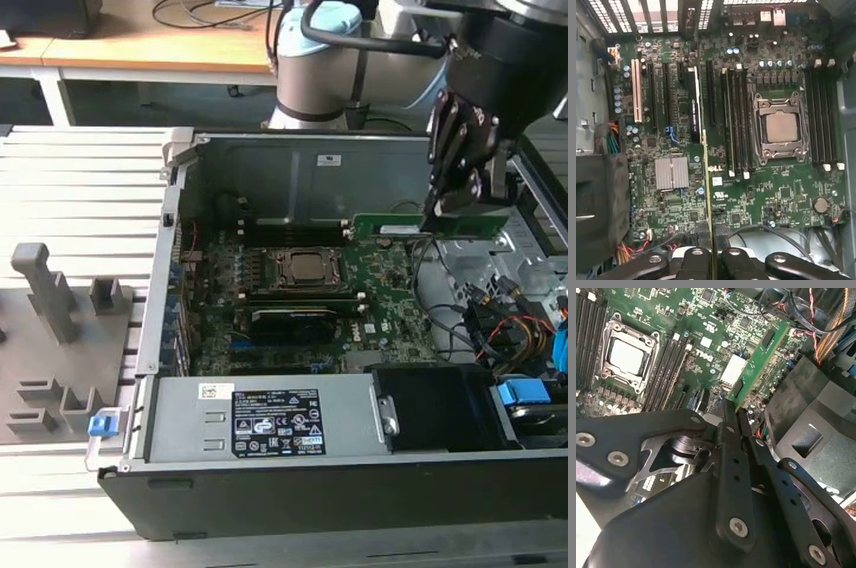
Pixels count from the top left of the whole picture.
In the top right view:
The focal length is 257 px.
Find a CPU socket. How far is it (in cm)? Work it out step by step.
Position in the image: (780, 126)
Edge pixels: (779, 99), (783, 157)
Size in the image = sqrt((783 - 779)^2 + (157 - 99)^2) = 58 px
Real size: about 8.3 cm
Depth = focal length * real size / size in the image = 257 * 8.3 / 58 = 36.8 cm
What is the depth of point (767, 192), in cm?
36.2
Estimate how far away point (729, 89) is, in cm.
35.9
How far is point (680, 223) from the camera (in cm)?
35.3
